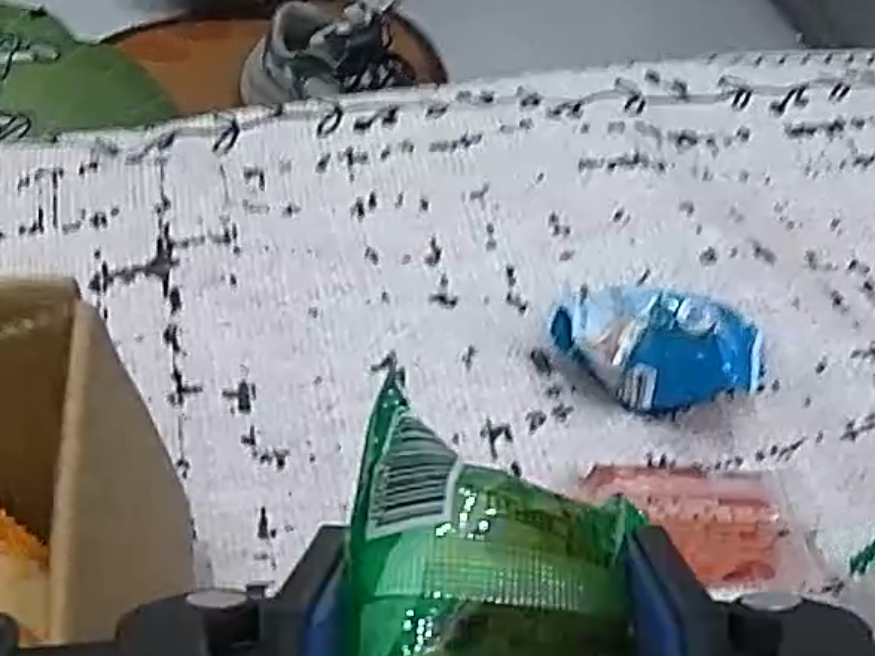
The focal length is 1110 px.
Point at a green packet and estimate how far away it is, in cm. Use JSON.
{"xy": [485, 586], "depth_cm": 13.1}
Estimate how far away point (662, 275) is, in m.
0.338
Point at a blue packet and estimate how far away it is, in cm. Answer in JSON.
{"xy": [667, 351], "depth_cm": 29.5}
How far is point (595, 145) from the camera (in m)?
0.369
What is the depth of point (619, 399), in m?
0.311
